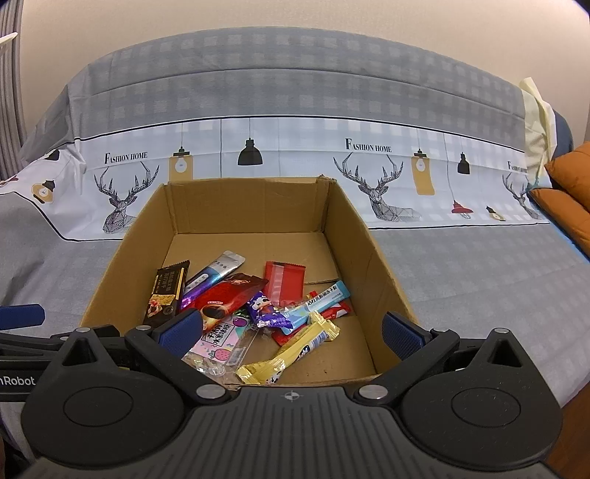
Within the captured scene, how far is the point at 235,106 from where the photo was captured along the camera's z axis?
590 millimetres

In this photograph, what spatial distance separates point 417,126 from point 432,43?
365mm

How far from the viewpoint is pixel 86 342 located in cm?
7.1

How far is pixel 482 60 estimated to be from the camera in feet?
2.142

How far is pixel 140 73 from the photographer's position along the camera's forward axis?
0.520 m

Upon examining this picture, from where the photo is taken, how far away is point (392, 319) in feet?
0.379

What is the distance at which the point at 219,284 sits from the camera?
35.2 centimetres

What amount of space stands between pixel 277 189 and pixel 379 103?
0.426 metres

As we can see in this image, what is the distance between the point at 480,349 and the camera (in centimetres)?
6.8

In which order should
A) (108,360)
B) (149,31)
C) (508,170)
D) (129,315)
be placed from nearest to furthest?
(108,360), (129,315), (149,31), (508,170)

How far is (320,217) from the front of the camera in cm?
47.0

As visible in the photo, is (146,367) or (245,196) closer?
(146,367)

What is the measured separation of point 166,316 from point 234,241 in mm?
203

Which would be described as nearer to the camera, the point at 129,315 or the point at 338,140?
the point at 129,315

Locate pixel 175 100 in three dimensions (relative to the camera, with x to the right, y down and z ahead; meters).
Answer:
(-0.288, -0.363, 0.562)

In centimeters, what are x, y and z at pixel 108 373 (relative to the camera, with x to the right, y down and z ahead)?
(-4.8, 3.3, 5.5)

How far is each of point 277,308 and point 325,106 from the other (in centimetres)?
53.1

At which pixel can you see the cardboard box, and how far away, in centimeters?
[372, 258], 28.6 centimeters

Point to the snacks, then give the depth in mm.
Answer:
(258, 310), 289 mm
